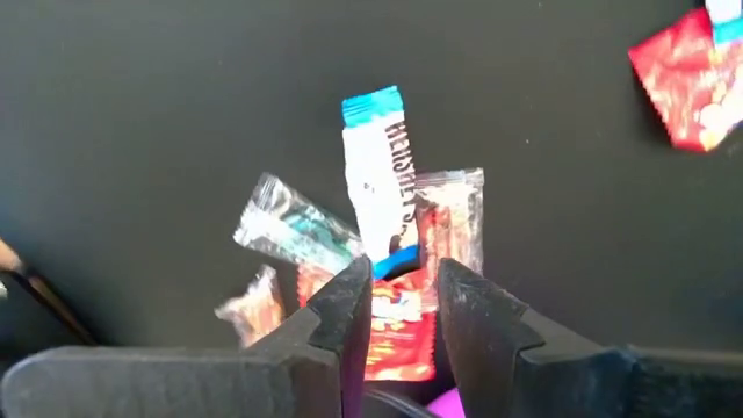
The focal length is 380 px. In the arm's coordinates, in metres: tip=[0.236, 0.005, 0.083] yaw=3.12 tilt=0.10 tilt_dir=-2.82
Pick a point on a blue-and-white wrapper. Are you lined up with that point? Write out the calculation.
Blue-and-white wrapper: at (377, 164)
Spot straight below the gripper: (378, 199)
Gap right in the picture: about 0.000 m
Gap up in the picture: about 0.018 m
Picture right, in the arm's axes = (cos(yaw), sin(yaw)) = (cos(3.12), sin(3.12)) = (-1.000, 0.022)
Picture up, in the arm's axes = (-sin(yaw), cos(yaw)) = (-0.022, -1.000)
Move = gap right * picture right + gap up * picture up = 0.000 * (-1.000, 0.022) + 0.018 * (-0.022, -1.000) = (0.000, -0.018) m
New position = tip + move = (0.236, 0.005) + (0.000, -0.018) = (0.236, -0.013) m
Length of the move = sqrt(0.000^2 + (-0.018)^2) = 0.018 m
Lined up (within 0.02 m)? 0.018 < 0.02, so yes
